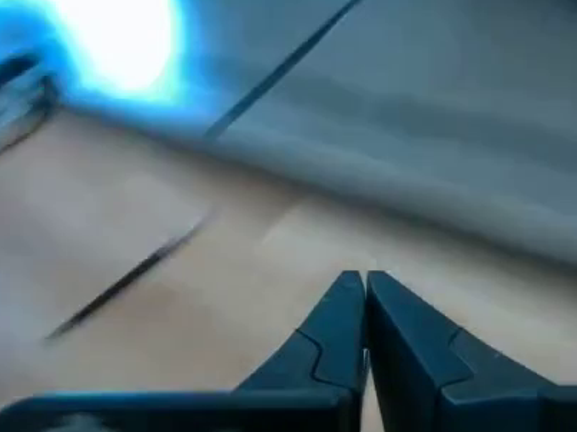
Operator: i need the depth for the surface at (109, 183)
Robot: 45.3 centimeters.
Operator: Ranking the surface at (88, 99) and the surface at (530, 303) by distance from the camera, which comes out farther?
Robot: The surface at (88, 99).
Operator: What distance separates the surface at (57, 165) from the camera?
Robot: 49.1 centimeters.
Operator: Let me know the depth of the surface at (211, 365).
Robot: 30.7 centimeters.
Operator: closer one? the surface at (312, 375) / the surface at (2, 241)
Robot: The surface at (312, 375).
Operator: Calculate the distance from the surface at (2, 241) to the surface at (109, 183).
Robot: 10.1 centimeters.
